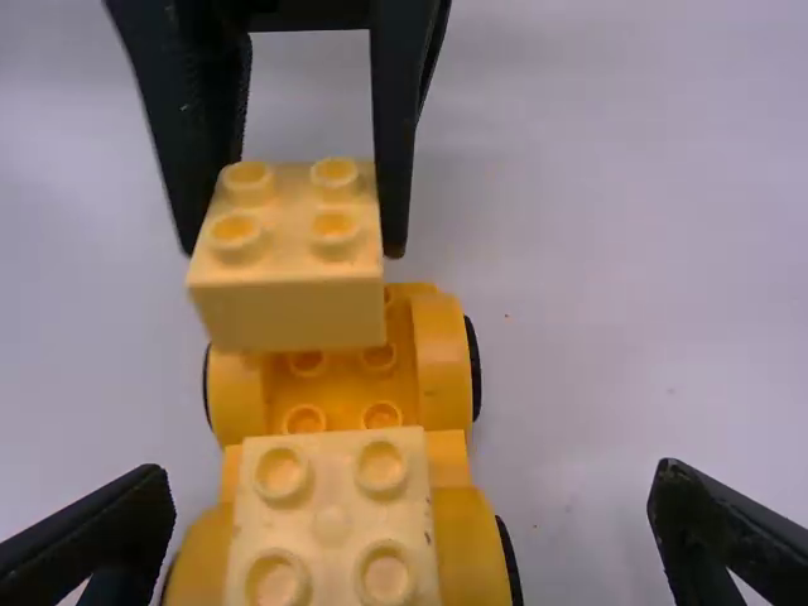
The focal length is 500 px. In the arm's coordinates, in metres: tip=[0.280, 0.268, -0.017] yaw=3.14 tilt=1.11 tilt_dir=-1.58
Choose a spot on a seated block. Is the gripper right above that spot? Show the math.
Seated block: pixel (331, 518)
Spot straight below the gripper: (409, 490)
Gap right in the picture: about -0.012 m
Gap up in the picture: about -0.010 m
Picture right, in the arm's axes = (cos(yaw), sin(yaw)) = (cos(3.14), sin(3.14)) = (-1.000, 0.002)
Picture up, in the arm's axes = (-sin(yaw), cos(yaw)) = (-0.002, -1.000)
Move = gap right * picture right + gap up * picture up = -0.012 * (-1.000, 0.002) + (-0.010) * (-0.002, -1.000) = (0.012, 0.010) m
Target = tip + move = (0.280, 0.268) + (0.012, 0.010) = (0.292, 0.278) m
Distance to move = sqrt(0.012^2 + 0.010^2) = 0.016 m
Lined up (within 0.02 m)? 0.016 < 0.02, so yes
